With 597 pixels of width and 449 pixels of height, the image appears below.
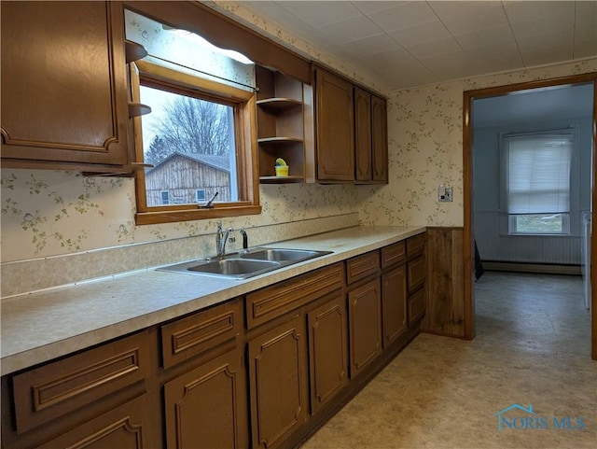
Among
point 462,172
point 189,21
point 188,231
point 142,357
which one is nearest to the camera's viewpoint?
point 142,357

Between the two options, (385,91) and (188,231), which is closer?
(188,231)

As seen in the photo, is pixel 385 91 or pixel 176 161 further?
pixel 385 91

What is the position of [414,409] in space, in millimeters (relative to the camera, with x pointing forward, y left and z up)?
(2363, -679, -1080)

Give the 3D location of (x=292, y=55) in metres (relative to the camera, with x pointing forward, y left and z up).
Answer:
(2.46, 0.04, 1.03)

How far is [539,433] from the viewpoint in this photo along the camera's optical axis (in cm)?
211

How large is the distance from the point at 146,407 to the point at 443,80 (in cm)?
334

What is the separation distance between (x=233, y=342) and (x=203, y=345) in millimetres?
166

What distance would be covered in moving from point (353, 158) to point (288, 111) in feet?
2.16

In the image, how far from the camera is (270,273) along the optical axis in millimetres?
1731

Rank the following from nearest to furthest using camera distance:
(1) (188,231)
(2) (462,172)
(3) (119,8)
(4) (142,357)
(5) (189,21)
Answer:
(4) (142,357) < (3) (119,8) < (5) (189,21) < (1) (188,231) < (2) (462,172)

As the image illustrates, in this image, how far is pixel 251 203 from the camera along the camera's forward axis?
103 inches

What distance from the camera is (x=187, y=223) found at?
2182 mm

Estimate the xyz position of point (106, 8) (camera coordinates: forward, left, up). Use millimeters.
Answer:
(1399, 664, 746)

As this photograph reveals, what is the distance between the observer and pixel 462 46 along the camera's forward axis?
2.66 m

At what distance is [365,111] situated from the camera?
3312 mm

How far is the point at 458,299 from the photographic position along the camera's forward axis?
11.6 ft

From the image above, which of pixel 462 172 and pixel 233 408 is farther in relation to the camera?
pixel 462 172

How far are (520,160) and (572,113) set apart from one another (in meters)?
0.88

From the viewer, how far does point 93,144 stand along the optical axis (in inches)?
53.4

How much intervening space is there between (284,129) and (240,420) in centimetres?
187

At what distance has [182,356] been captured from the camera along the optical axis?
1340mm

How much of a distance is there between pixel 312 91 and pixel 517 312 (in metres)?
3.16
